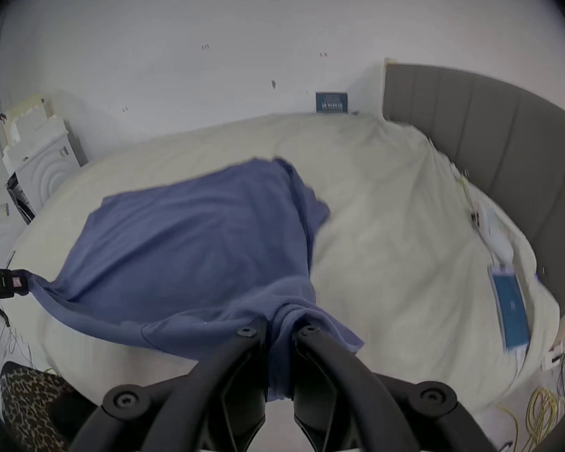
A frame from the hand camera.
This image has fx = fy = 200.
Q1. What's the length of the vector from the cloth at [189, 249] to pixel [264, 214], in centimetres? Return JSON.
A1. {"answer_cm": 14.3}

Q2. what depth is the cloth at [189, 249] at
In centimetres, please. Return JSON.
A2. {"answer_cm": 31.8}

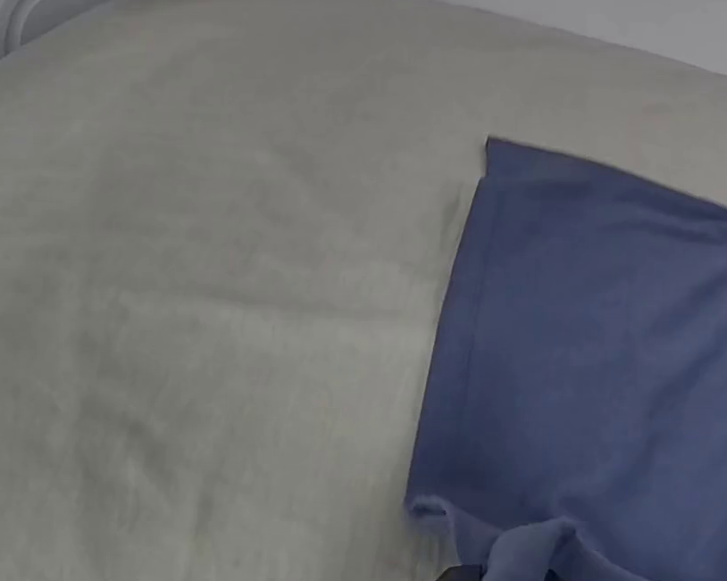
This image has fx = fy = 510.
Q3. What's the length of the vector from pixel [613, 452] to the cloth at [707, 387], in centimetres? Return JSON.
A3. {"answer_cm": 8.3}

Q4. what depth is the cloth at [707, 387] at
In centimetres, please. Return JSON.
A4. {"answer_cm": 23.7}

